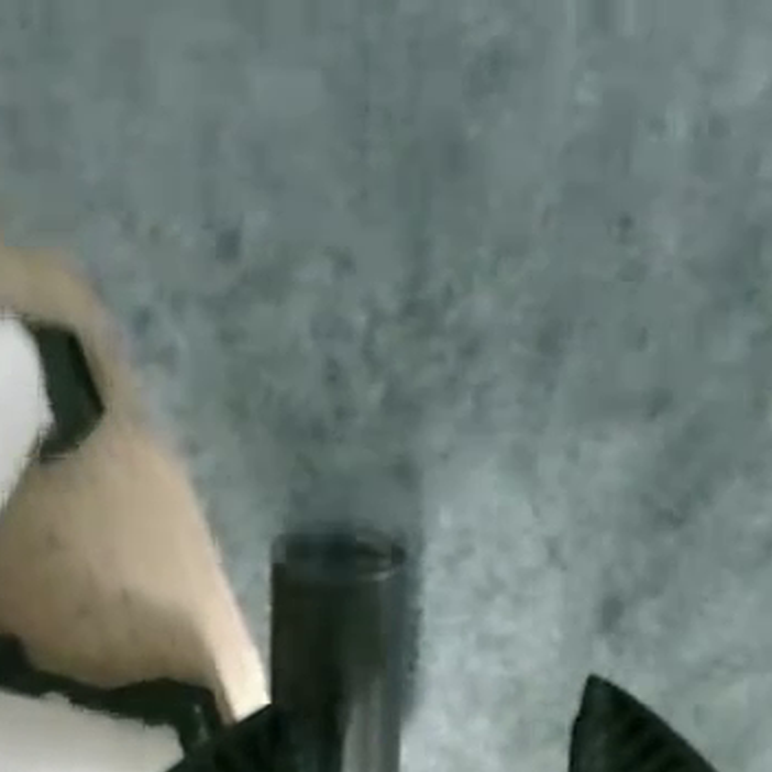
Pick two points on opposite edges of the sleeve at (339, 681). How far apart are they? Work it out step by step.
Physical size ~ 1.9 cm
Opposite edges: (271, 681), (410, 681)
Size in pixels = 410 - 271 = 139 px
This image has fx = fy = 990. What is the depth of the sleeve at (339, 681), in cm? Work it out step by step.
Depth = focal length * physical size / size in pixels = 990 * 1.9 / 139 = 13.5 cm
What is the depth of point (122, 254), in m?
0.127
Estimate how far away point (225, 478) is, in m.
0.134
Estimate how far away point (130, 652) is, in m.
0.141
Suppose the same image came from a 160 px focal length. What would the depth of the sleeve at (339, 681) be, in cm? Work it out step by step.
Depth = focal length * physical size / size in pixels = 160 * 1.9 / 139 = 2.2 cm
